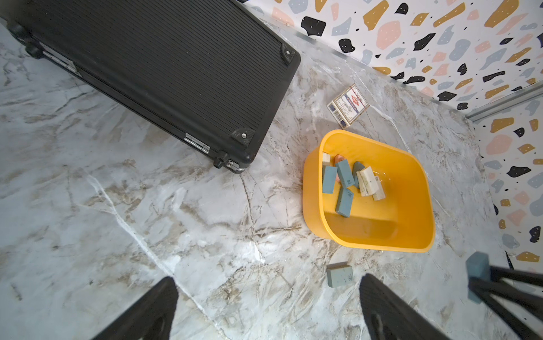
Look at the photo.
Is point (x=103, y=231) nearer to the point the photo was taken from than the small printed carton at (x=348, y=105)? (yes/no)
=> Yes
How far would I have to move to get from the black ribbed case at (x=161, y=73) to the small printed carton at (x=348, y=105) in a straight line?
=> 32.9 cm
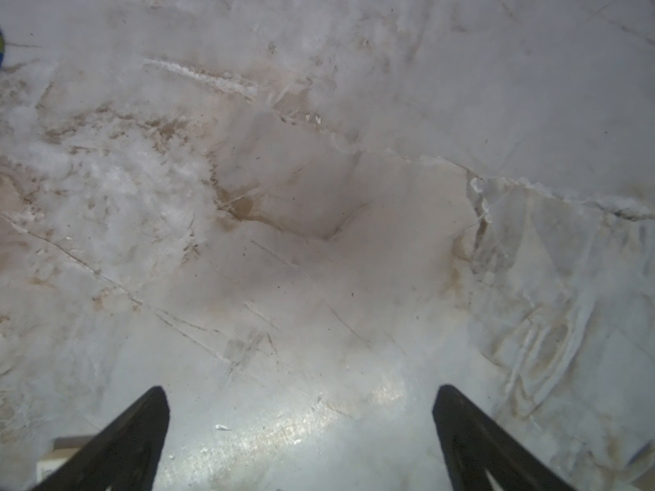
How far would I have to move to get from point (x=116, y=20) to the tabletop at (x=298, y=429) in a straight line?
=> 24.4 cm
